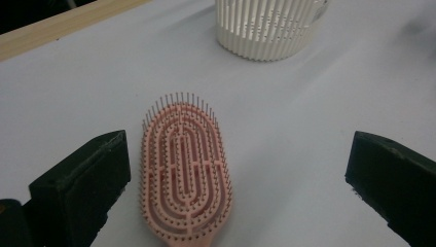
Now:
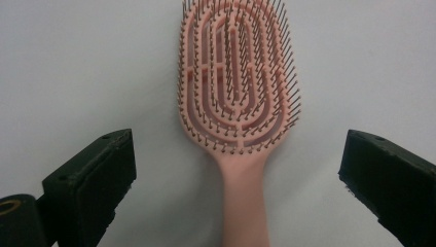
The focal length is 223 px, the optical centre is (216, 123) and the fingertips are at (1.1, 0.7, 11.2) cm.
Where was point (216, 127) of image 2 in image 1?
[171, 218]
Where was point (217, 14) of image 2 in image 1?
[169, 127]
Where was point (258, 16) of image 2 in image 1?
[200, 125]
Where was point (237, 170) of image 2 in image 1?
out of view
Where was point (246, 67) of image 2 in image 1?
[193, 165]
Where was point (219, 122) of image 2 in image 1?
[173, 215]
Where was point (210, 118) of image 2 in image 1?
[166, 212]
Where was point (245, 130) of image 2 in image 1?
[193, 218]
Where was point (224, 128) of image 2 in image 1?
[177, 218]
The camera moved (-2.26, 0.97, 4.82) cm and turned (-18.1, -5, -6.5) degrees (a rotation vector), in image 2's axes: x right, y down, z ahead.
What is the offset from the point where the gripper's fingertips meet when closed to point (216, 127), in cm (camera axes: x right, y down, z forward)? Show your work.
Same point in image 1: (171, 218)
Lens distortion: small
Corrected for the turn = (171, 218) rotated by (18.1, 5, 6.5) degrees = (188, 138)
Disparity in x = 188 - 216 = -28 px
Pixels from centre = 188 - 216 = -28 px
Depth = (focal length * move right - pixels from centre * move ahead) / disparity = (223 * (-2.26) - (-28) * 4.82) / (-28) = (-503.98 - (-134.96)) / (-28) = -369.02 / (-28) = 13.2 cm
Right of the camera = (x - centre x) * depth / focal length = (216 - 216) * 13.2 / 223 = 0.0 cm
Down from the camera = (y - centre y) * depth / focal length = (127 - 123) * 13.2 / 223 = 0.2 cm
From the fingertips = (right, down, depth) - fingertips = (0.0, 0.2, 13.2) - (1.1, 0.7, 11.2) = (-1.1, -0.5, 2.0) cm
Between the fingers? no
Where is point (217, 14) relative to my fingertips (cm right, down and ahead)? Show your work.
Same point in image 1: (169, 127)
Lens distortion: small
Corrected for the turn = (169, 127) rotated by (18.1, 5, 6.5) degrees = (191, 51)
Disparity in y = 51 - 14 = 37 px
Pixels from centre = 51 - 123 = -72 px
Depth = (focal length * move down - pixels from centre * move ahead) / disparity = (223 * 0.97 - (-72) * 4.82) / 37 = (216.31 - (-347.04)) / 37 = 563.35 / 37 = 15.2 cm
Right of the camera = (x - centre x) * depth / focal length = (217 - 216) * 15.2 / 223 = 0.1 cm
Down from the camera = (y - centre y) * depth / focal length = (14 - 123) * 15.2 / 223 = -7.4 cm
From the fingertips = (right, down, depth) - fingertips = (0.1, -7.4, 15.2) - (1.1, 0.7, 11.2) = (-1.0, -8.1, 4.0) cm
Between the fingers? no
